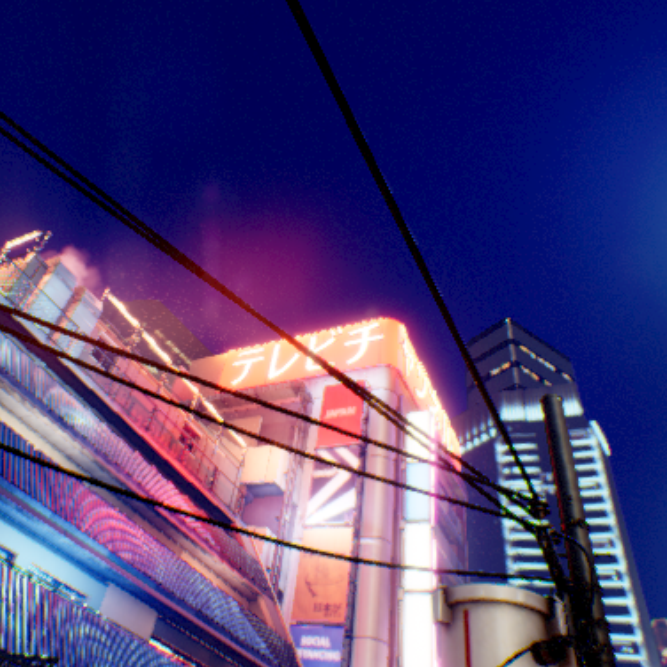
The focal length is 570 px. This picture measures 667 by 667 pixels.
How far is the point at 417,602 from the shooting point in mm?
26964

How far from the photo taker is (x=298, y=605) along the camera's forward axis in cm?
2603

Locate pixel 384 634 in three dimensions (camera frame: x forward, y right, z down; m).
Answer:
(25.36, 2.03, 13.19)

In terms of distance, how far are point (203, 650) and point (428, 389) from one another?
27198 millimetres

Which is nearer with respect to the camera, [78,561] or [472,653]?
[472,653]

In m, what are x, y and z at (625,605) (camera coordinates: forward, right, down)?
(70.16, 32.70, 31.27)

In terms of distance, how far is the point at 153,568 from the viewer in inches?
584

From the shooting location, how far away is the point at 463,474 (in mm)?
4309

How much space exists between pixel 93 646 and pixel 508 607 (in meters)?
9.61

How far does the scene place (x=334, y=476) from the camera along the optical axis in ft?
98.7

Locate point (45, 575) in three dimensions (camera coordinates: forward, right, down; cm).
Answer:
(1295, -703, 590)

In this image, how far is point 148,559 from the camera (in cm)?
1487

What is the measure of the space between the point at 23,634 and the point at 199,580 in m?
8.87

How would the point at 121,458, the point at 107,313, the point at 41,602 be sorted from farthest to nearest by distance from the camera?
the point at 107,313 > the point at 121,458 > the point at 41,602

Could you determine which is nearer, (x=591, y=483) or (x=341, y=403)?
(x=341, y=403)

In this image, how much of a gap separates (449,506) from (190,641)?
2682 cm

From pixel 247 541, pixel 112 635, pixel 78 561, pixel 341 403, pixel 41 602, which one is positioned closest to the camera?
pixel 41 602

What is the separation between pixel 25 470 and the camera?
11860mm

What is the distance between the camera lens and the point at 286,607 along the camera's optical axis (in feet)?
89.1

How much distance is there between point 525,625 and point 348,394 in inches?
1160

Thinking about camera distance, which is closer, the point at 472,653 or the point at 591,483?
the point at 472,653

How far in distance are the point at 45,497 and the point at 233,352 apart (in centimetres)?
2998

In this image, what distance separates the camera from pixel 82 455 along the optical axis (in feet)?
53.1
